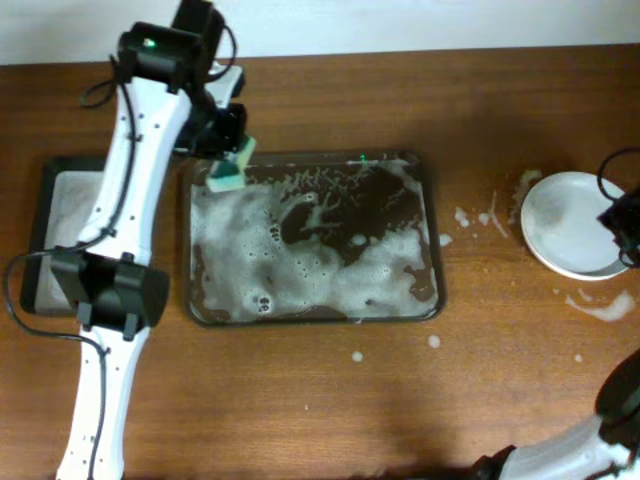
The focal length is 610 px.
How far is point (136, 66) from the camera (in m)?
0.596
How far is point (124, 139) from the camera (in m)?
0.590
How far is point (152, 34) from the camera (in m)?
0.601
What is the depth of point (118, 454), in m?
0.695
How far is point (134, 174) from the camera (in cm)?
58.4
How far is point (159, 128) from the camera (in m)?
0.590
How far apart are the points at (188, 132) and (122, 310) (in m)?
0.232
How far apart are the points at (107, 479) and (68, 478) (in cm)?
4.3
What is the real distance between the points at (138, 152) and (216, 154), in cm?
20.3
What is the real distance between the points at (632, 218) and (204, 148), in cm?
54.6
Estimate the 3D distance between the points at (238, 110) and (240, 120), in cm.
1.6
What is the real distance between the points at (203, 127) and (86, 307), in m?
0.250
